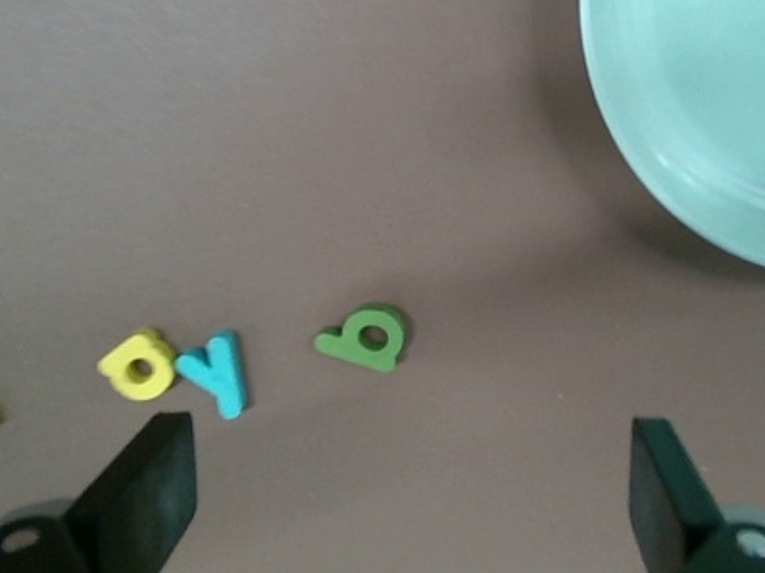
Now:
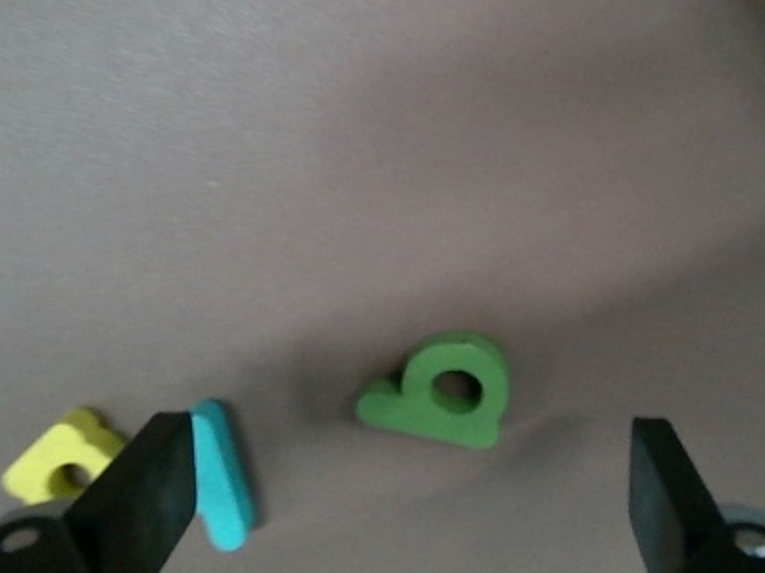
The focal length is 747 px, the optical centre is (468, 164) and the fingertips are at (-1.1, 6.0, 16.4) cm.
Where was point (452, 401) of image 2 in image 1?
[370, 343]
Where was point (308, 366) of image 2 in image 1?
[287, 311]
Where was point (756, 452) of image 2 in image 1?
[544, 390]
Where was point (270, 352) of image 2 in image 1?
[264, 301]
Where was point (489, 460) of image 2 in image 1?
[389, 380]
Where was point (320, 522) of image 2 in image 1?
[285, 407]
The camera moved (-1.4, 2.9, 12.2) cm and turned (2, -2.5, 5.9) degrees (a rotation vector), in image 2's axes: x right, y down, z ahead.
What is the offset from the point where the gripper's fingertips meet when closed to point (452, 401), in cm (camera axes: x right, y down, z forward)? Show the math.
Match in image 1: (370, 343)
Lens distortion: small
Corrected for the turn = (370, 343) rotated by (-2, 2.5, -5.9) degrees = (423, 377)
Parallax in x = 423 - 452 = -29 px
Pixels from centre = 423 - 468 = -45 px
Depth = (focal length * move right - pixels from centre * move ahead) / parallax = (747 * (-1.4) - (-45) * 12.2) / (-29) = (-1045.8 - (-549)) / (-29) = -496.8 / (-29) = 17.1 cm
Right of the camera = (x - centre x) * depth / focal length = (452 - 468) * 17.1 / 747 = -0.4 cm
Down from the camera = (y - centre y) * depth / focal length = (401 - 164) * 17.1 / 747 = 5.4 cm
From the fingertips = (right, down, depth) - fingertips = (-0.4, 5.4, 17.1) - (-1.1, 6.0, 16.4) = (0.7, -0.6, 0.7) cm
Is that point where the fingertips would close? maybe
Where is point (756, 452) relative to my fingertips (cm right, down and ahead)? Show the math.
Match in image 1: (544, 390)
Lens distortion: small
Corrected for the turn = (544, 390) rotated by (-2, 2.5, -5.9) degrees = (603, 409)
Parallax in x = 603 - 756 = -153 px
Pixels from centre = 603 - 468 = 135 px
Depth = (focal length * move right - pixels from centre * move ahead) / parallax = (747 * (-1.4) - 135 * 12.2) / (-153) = (-1045.8 - 1647) / (-153) = -2692.8 / (-153) = 17.6 cm
Right of the camera ~ 6.9 cm
Down from the camera ~ 6.9 cm
From the fingertips = (right, down, depth) - fingertips = (6.9, 6.9, 17.6) - (-1.1, 6.0, 16.4) = (8.0, 0.9, 1.2) cm
Is that point where the fingertips would close? no
